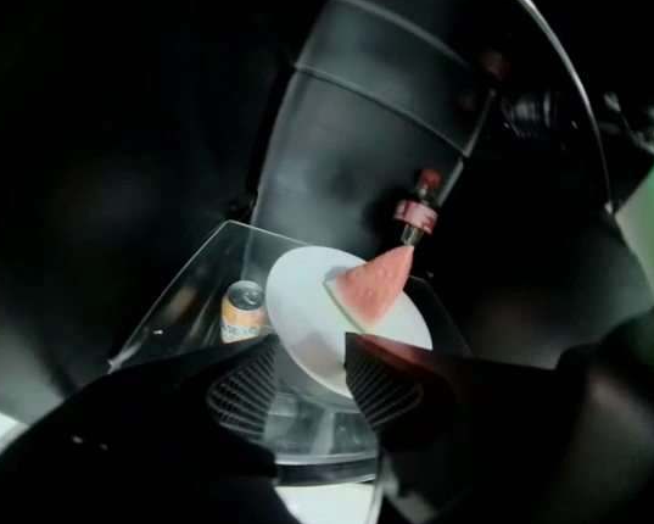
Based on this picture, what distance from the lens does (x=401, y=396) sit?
58 mm

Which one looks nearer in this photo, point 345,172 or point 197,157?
point 197,157

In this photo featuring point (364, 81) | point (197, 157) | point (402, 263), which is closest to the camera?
point (197, 157)

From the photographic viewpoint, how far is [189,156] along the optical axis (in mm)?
86

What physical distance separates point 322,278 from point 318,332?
52 millimetres

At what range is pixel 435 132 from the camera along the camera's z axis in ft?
0.678

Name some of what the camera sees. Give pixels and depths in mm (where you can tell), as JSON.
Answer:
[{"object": "white plate", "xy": [305, 300], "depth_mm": 145}, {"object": "drink can", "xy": [245, 311], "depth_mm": 234}, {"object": "watermelon wedge", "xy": [372, 288], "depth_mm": 142}, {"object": "glass shelf", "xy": [190, 290]}, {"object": "red-capped bottle", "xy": [417, 210], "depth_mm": 236}]

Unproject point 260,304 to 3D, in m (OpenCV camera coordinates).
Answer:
(-0.095, 0.061, 0.250)

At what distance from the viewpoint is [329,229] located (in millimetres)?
286

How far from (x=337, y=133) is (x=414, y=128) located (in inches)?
4.36

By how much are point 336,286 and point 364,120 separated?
21.9cm

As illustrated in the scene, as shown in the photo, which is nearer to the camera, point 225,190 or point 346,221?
point 225,190

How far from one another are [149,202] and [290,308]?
0.361ft

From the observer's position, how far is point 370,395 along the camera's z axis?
7.7cm

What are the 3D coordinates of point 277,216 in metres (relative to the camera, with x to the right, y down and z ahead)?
(-0.076, -0.069, 0.267)

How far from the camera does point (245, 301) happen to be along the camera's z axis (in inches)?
9.47

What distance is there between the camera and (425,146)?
0.221 meters

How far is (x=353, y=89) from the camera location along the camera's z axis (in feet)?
0.587
